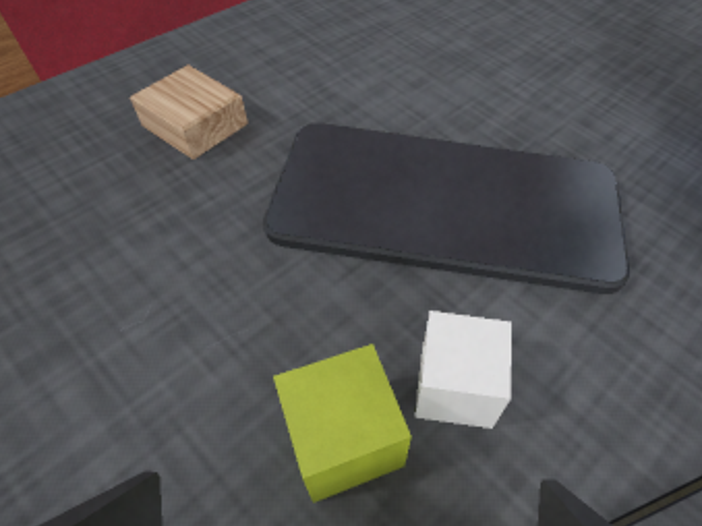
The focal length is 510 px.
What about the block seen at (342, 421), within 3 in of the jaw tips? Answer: yes
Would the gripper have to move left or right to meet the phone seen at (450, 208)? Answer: right
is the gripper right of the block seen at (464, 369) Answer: no
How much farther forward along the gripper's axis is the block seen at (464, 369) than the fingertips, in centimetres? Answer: 5.3 cm
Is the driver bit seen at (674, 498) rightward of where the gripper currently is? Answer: yes
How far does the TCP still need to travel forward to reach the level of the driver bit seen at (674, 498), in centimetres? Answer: 5.2 cm
